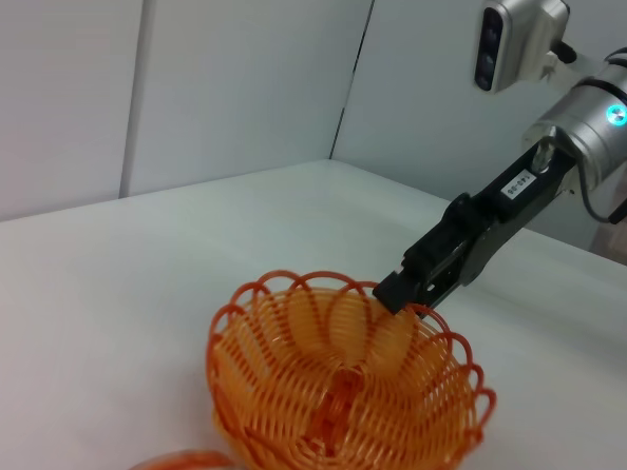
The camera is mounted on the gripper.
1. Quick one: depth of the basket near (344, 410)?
About 32.1 cm.
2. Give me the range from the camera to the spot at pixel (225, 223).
About 56.9 cm.
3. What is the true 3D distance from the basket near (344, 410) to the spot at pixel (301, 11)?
About 49.2 cm.
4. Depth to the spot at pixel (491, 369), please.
About 43.6 cm.
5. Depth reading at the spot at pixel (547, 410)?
About 40.5 cm.
